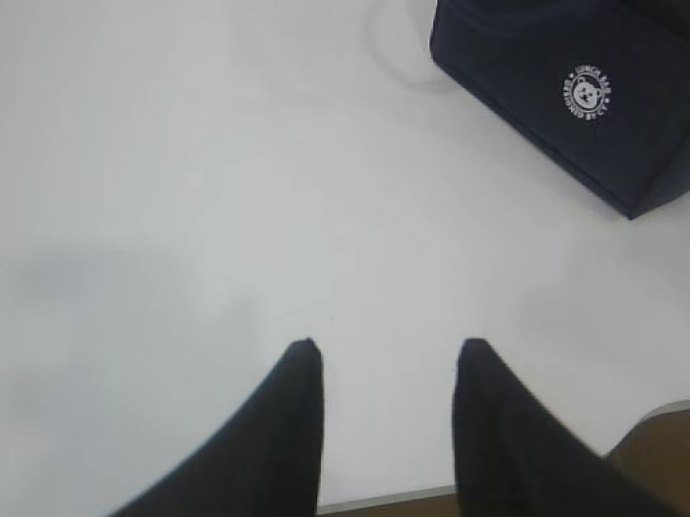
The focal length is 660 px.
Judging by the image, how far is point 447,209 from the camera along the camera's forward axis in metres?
0.440

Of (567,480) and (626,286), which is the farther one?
(626,286)

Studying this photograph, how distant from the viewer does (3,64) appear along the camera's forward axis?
1.812 feet

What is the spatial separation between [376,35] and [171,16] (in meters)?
0.183

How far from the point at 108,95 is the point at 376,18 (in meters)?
0.230

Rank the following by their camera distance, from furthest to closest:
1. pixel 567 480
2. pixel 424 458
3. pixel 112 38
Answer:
pixel 112 38 > pixel 424 458 > pixel 567 480

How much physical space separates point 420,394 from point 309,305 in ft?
0.287

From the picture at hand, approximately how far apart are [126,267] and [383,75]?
0.800 ft

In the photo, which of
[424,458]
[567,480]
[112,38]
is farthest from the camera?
[112,38]

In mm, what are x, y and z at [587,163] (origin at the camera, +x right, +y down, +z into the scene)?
(162, -63, 430)

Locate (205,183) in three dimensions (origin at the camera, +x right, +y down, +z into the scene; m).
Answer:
(-0.098, -0.053, 0.467)

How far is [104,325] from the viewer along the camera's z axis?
41.1 cm

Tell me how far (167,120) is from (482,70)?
240 mm

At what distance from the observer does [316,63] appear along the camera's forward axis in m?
0.531

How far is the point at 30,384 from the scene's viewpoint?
0.393 m

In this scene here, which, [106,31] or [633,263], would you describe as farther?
[106,31]

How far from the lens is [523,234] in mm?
425

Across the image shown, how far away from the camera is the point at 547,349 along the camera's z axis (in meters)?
0.381

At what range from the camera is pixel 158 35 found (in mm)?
563

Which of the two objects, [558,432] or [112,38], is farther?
[112,38]

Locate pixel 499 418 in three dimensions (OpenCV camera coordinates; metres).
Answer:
(0.021, 0.021, 0.089)

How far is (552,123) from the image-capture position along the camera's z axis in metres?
0.439

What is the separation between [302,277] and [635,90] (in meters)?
0.230
